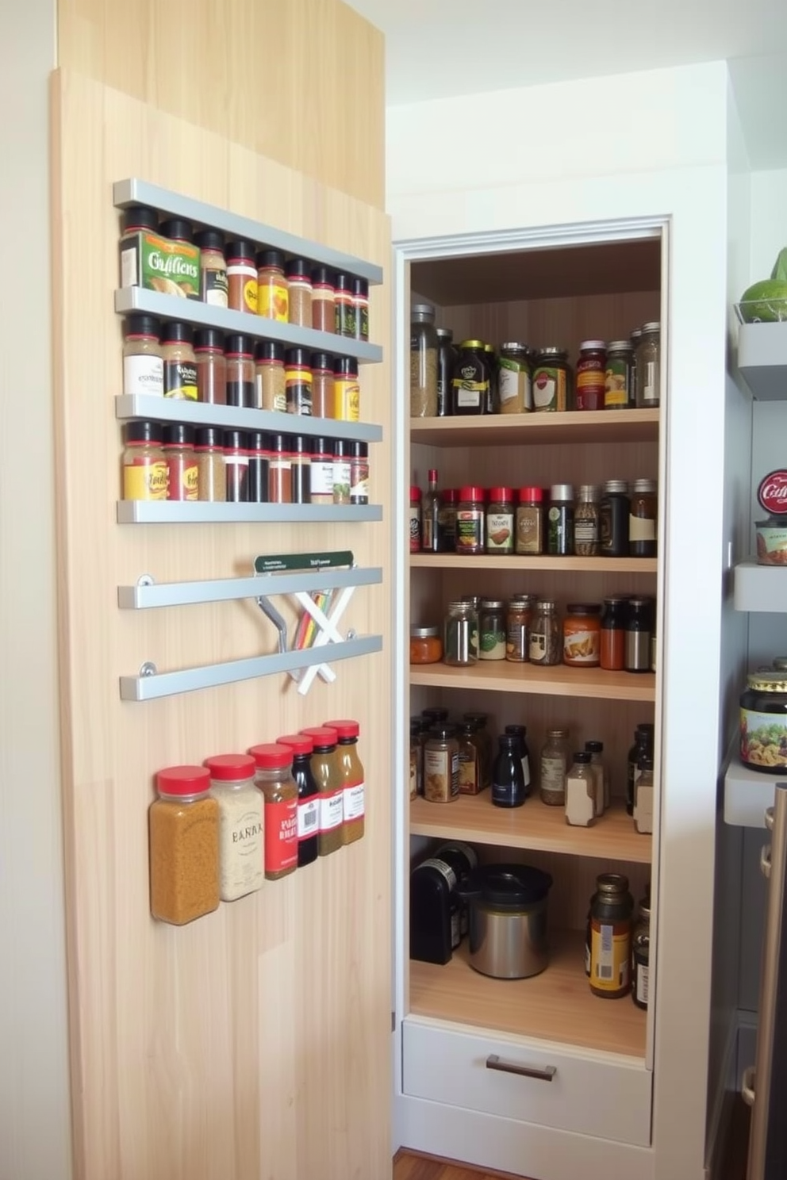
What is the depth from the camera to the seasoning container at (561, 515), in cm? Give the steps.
Opposite edges: (559, 484), (559, 556)
Physical span across the view ~ 16.6 cm
Apparent span = 556 - 484 = 72 px
Focal length ~ 1000 px
Depth = focal length * physical span / apparent span = 1000 * 16.6 / 72 = 230.6 cm
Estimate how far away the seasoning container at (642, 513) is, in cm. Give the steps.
Opposite edges: (643, 478), (642, 557)
Physical span across the view ~ 17.2 cm
Apparent span = sqrt((643 - 642)**2 + (557 - 478)**2) = 79 px
Depth = focal length * physical span / apparent span = 1000 * 17.2 / 79 = 217.7 cm
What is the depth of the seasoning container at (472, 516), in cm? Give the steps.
Opposite edges: (470, 485), (470, 555)
Physical span across the view ~ 16.5 cm
Apparent span = 555 - 485 = 70 px
Depth = focal length * physical span / apparent span = 1000 * 16.5 / 70 = 235.7 cm
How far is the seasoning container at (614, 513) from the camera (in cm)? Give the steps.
Opposite edges: (615, 479), (613, 557)
Physical span across the view ~ 17.4 cm
Apparent span = sqrt((615 - 613)**2 + (557 - 479)**2) = 78 px
Depth = focal length * physical span / apparent span = 1000 * 17.4 / 78 = 223.1 cm
